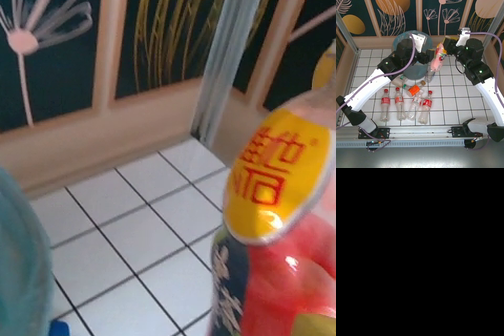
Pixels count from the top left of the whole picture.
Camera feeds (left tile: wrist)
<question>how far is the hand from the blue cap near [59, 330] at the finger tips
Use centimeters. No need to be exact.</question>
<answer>roughly 41 centimeters</answer>
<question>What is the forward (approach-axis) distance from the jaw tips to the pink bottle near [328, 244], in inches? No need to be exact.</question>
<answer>roughly 1 inch</answer>
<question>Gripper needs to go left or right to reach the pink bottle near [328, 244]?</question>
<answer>right</answer>
